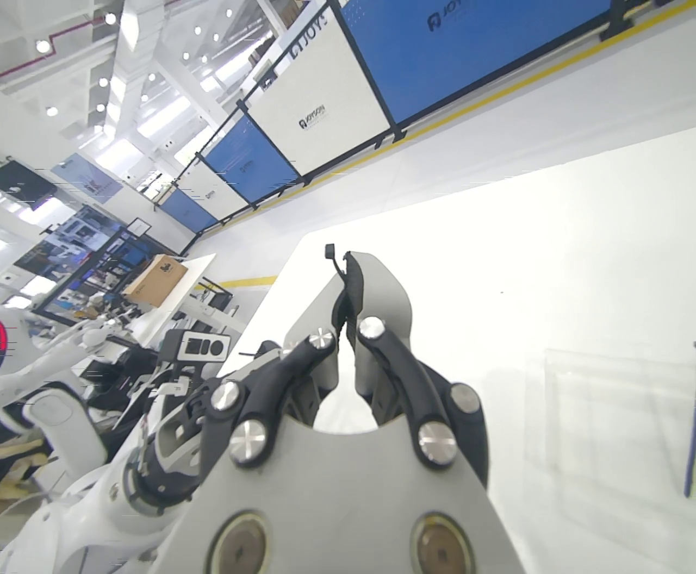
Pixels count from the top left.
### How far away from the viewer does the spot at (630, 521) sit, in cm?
16.2 cm

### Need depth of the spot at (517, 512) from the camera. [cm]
19.5 cm

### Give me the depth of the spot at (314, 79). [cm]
222.2 cm

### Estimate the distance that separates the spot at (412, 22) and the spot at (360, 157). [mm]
1151 mm

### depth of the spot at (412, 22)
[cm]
176.7 cm

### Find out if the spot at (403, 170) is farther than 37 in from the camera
yes

